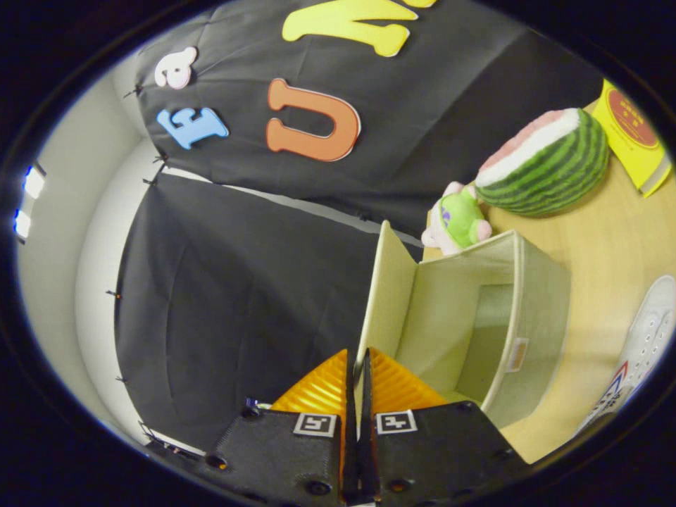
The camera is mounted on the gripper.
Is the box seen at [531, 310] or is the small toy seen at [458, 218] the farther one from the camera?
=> the small toy
